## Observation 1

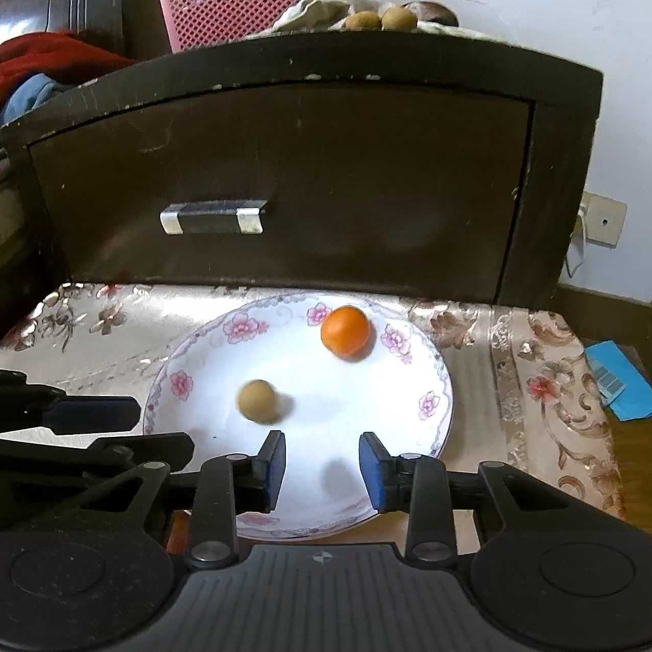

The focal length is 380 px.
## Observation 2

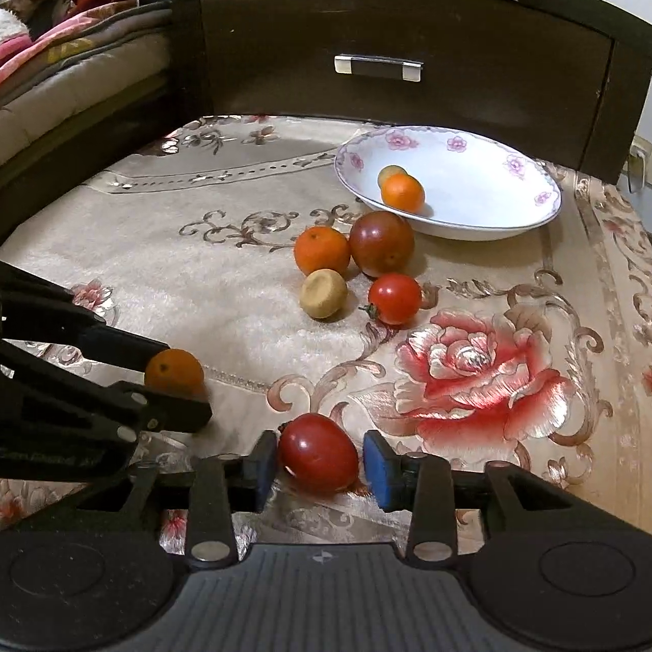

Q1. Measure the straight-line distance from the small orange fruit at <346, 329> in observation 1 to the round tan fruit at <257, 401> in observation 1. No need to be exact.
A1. That's roughly 74 millimeters.

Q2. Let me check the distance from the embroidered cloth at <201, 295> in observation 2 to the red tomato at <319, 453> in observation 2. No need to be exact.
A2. I get 150 millimeters.

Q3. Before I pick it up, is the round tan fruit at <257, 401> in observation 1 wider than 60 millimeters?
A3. No.

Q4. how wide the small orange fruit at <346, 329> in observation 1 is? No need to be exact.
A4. Something like 33 millimeters.

